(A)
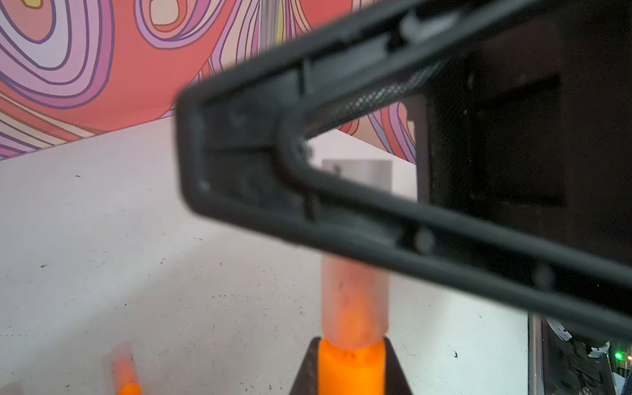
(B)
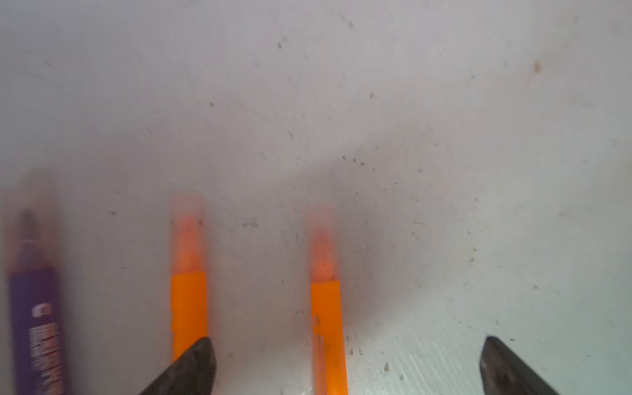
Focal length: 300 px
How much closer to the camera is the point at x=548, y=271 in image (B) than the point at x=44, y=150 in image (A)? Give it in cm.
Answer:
32.9
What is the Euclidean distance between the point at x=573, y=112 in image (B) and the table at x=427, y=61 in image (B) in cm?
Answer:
11.4
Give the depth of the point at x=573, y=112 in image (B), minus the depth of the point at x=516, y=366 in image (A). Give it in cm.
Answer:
-11.5
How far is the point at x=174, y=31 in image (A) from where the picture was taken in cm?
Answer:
62.8
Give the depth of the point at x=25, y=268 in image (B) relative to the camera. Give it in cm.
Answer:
14.8
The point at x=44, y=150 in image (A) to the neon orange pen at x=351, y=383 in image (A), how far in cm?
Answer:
61.3
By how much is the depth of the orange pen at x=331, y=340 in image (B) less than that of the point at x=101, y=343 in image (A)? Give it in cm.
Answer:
14.0
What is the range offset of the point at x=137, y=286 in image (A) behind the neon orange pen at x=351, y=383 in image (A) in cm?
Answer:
27.5
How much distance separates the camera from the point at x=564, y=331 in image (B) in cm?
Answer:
16.8
